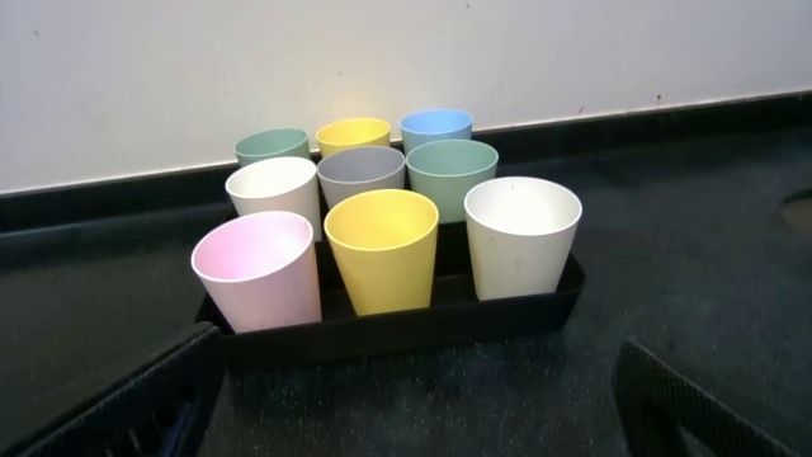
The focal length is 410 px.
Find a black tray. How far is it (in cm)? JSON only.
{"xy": [461, 319], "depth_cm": 27.6}
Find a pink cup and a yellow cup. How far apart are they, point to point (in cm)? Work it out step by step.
Pink cup: at (255, 254), depth ≈ 29.4 cm
Yellow cup: at (382, 222), depth ≈ 30.9 cm
Offset in the image plane ≈ 9.3 cm
Depth offset = 30.9 − 29.4 = 1.5 cm
Straight-line distance = √(offset in the image plane² + depth offset²) = √(9.3² + 1.5²) = 9.4 cm
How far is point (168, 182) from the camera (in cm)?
49.7
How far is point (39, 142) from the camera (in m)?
0.477
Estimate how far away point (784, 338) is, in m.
0.276
